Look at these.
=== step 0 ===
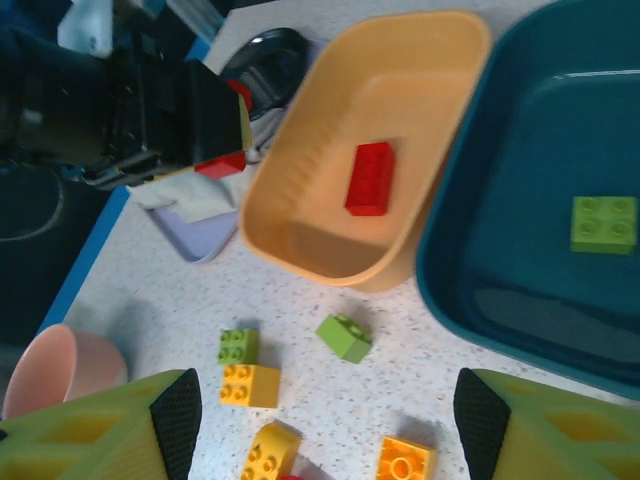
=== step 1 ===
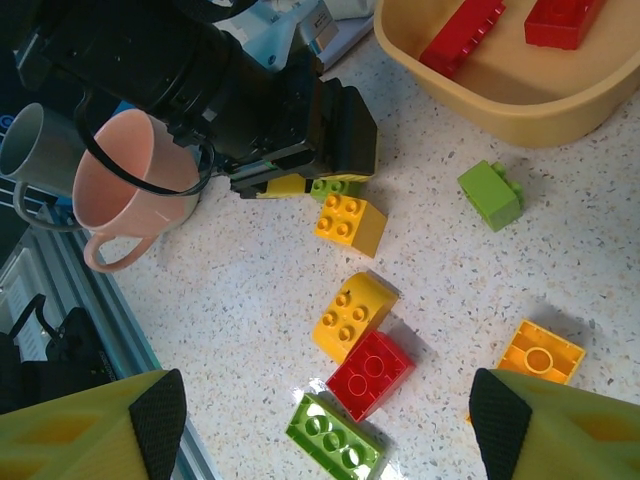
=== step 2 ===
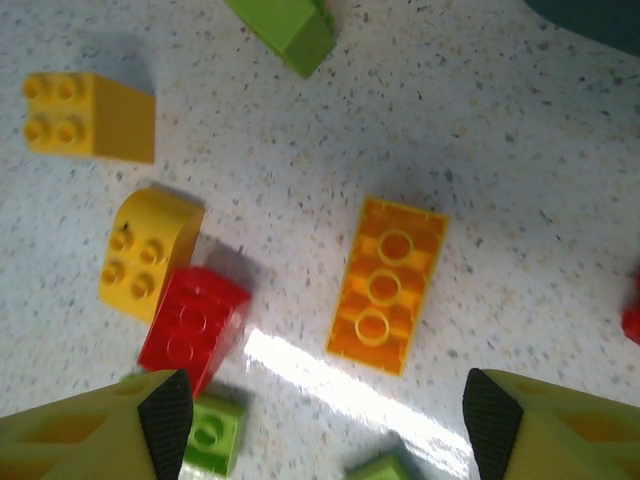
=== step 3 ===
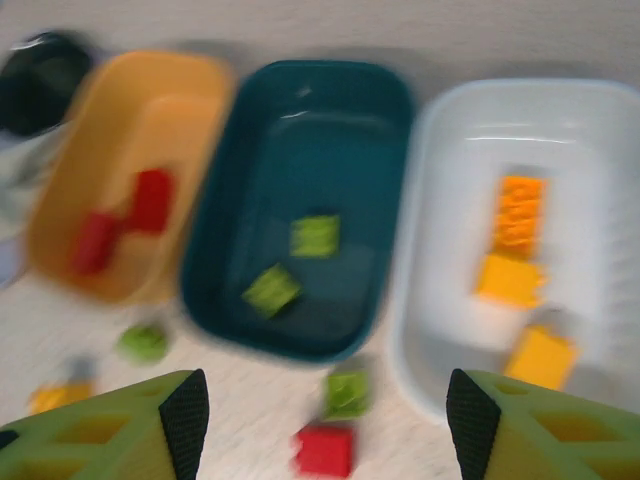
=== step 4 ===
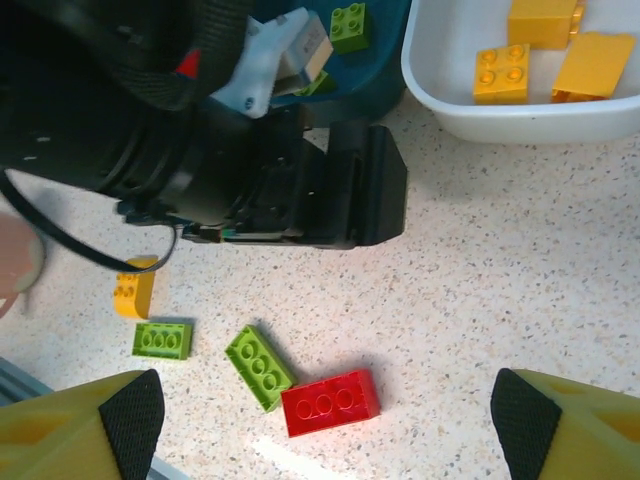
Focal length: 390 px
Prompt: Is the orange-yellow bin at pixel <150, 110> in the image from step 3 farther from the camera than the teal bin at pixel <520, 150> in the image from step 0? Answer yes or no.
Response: yes

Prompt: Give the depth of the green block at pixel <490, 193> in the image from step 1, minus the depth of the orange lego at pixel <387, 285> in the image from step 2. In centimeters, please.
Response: 7.6

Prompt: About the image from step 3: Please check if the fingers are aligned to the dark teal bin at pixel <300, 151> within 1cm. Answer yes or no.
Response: no

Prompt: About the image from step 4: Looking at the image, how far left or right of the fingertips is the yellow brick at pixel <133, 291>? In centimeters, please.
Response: left: 18.7

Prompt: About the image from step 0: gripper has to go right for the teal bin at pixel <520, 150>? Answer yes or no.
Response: yes

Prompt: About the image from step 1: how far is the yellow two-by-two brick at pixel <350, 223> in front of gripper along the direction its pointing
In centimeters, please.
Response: 16.8

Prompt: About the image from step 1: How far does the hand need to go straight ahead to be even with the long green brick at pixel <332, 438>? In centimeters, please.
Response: 10.5

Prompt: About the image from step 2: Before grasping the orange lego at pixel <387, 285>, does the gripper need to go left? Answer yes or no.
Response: no

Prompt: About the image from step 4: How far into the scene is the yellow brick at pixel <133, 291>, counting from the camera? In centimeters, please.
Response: 38.2

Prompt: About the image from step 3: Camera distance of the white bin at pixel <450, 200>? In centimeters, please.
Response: 33.4

